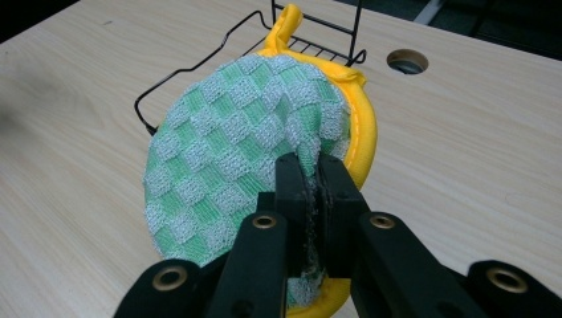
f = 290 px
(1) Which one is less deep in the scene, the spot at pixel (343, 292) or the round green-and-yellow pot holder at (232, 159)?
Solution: spot at pixel (343, 292)
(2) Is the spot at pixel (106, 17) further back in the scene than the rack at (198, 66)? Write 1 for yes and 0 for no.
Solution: 1
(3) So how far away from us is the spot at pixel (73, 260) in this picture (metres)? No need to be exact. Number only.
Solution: 0.25
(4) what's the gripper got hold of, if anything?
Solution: a round green and yellow pad
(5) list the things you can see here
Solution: round fabric pad, black wire rack, wooden table, gripper
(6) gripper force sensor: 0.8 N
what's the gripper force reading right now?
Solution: the gripper force sensor reads 0.8 N.
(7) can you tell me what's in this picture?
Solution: a black gripper is pinching a round green checkered pad with yellow trim above a light wood table, with a black wire rack behind it.
